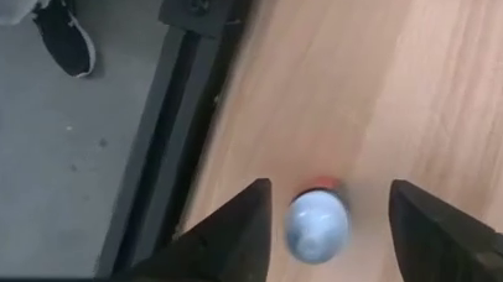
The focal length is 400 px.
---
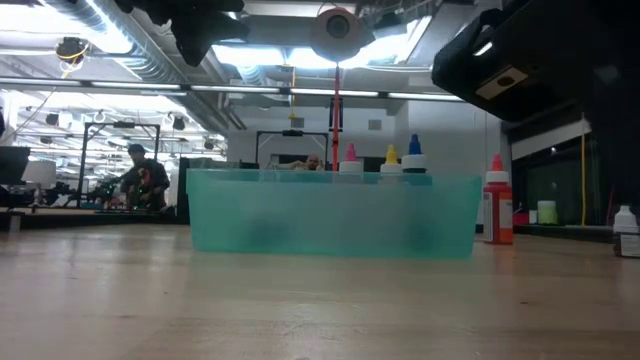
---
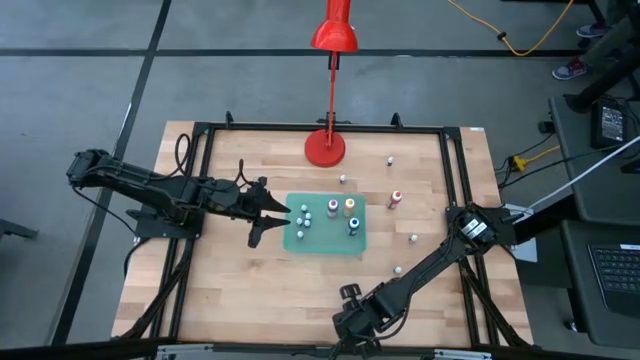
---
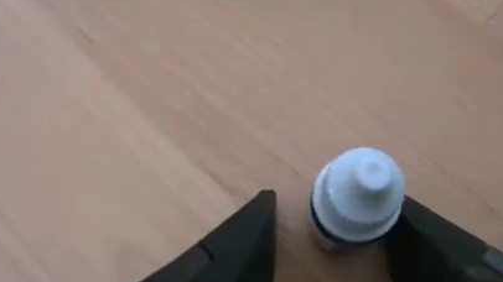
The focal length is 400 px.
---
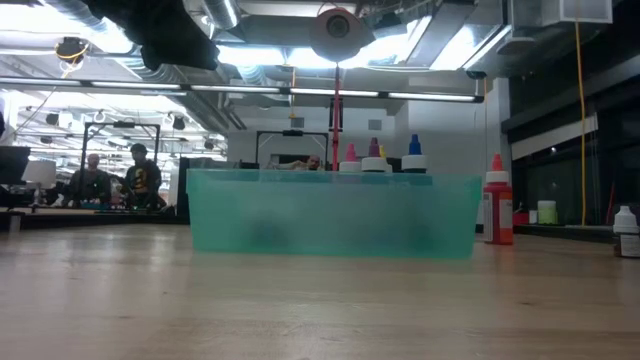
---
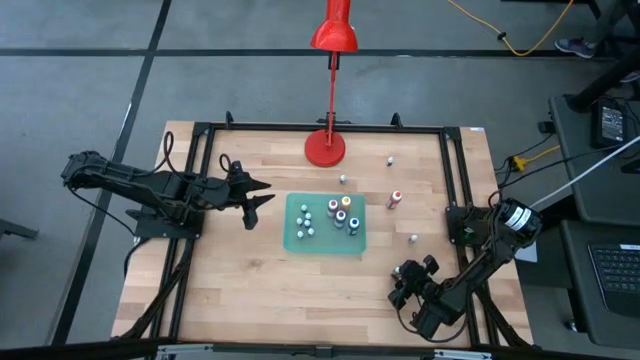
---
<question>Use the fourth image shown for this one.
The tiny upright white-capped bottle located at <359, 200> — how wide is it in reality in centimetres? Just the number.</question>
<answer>1.9</answer>
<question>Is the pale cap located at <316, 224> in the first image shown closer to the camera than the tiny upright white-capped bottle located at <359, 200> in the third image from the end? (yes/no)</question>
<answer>no</answer>
